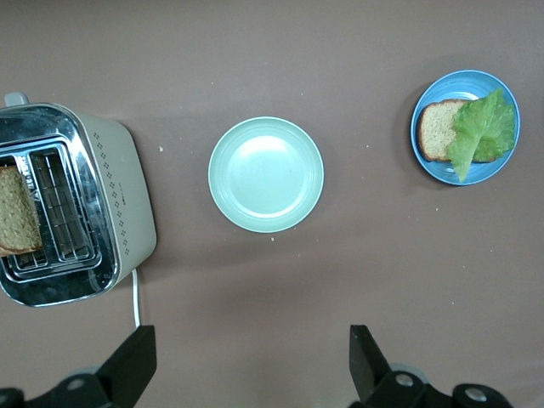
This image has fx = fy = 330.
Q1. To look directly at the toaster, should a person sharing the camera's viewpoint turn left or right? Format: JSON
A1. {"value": "left"}

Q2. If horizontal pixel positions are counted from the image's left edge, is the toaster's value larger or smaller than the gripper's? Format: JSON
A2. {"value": "smaller"}

